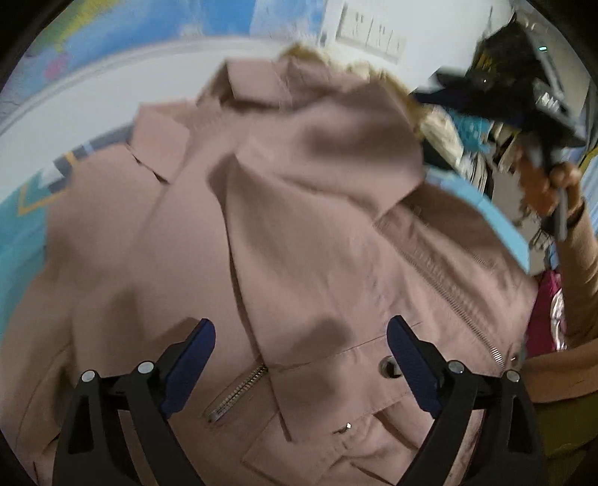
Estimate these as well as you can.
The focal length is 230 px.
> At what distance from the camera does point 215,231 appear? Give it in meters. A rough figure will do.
0.16m
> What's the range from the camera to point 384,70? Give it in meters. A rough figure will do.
0.27m
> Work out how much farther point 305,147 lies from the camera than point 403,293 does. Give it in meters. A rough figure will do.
0.03m
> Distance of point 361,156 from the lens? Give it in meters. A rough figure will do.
0.21m
